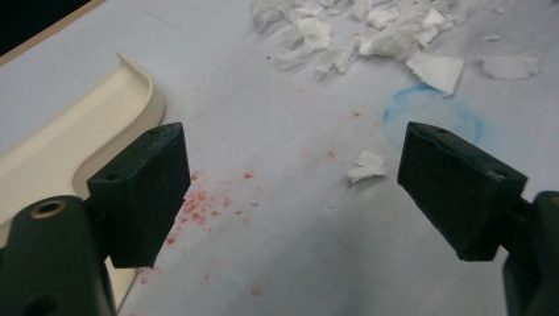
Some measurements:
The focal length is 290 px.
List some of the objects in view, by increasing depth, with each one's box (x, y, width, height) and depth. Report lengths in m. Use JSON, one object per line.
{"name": "white paper scrap", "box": [347, 150, 39, 34], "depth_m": 0.141}
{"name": "white paper scrap", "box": [483, 57, 58, 23], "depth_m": 0.154}
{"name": "white paper scrap", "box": [406, 51, 57, 44], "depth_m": 0.160}
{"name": "white paper scrap", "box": [415, 26, 24, 21], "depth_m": 0.173}
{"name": "white paper scrap", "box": [359, 24, 62, 37], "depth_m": 0.177}
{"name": "white paper scrap", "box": [422, 8, 24, 21], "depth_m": 0.178}
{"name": "white paper scrap", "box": [444, 11, 23, 15], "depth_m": 0.180}
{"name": "white paper scrap", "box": [315, 41, 42, 38], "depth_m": 0.186}
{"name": "white paper scrap", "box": [367, 7, 31, 23], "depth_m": 0.194}
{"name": "cream plastic tray", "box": [0, 54, 163, 253], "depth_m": 0.199}
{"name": "white paper scrap", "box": [276, 17, 56, 53], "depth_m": 0.207}

